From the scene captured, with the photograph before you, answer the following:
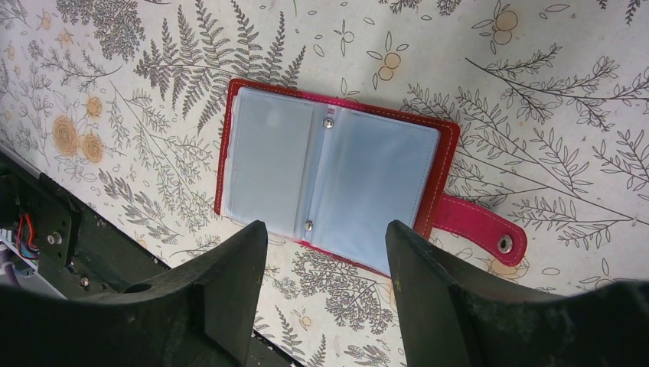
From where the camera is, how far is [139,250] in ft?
1.021

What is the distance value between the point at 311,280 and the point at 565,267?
15.8 cm

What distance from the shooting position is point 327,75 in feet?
0.693

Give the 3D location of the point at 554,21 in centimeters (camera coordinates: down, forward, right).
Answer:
(-8.2, 16.2, 11.2)

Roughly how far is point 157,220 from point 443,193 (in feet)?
0.801

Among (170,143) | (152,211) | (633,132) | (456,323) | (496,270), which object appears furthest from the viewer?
(152,211)

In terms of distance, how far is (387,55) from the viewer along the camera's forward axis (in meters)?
0.195

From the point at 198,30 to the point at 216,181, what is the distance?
0.113 metres

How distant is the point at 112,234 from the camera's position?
0.323 meters

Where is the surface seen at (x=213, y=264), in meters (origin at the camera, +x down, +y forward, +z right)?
(0.022, 0.092, -0.032)

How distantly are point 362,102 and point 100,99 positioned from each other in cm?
24.5

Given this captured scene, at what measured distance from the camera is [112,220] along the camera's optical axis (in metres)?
0.320

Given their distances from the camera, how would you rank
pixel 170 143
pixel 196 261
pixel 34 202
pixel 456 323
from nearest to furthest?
1. pixel 456 323
2. pixel 196 261
3. pixel 170 143
4. pixel 34 202

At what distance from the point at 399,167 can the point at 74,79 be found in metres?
0.311

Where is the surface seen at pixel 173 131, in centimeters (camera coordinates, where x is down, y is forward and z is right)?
(-4.5, 26.9, -12.6)

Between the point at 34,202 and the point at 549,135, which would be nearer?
the point at 549,135

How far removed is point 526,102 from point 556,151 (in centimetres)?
3.0

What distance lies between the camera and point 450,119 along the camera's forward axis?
188 mm

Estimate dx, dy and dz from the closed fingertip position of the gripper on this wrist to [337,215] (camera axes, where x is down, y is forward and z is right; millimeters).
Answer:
(0, 66, 7)

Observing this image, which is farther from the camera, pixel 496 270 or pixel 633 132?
pixel 496 270

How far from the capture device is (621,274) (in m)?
0.170

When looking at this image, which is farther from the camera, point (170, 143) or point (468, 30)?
point (170, 143)

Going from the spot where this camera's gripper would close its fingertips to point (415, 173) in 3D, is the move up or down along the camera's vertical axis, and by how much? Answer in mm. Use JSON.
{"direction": "up", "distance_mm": 26}

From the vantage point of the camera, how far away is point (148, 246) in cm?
30.6

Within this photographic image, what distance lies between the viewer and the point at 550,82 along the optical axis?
16.7cm

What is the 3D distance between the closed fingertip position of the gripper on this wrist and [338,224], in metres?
0.067

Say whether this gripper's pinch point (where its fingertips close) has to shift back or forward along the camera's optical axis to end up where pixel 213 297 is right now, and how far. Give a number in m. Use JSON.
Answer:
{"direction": "back", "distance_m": 0.069}
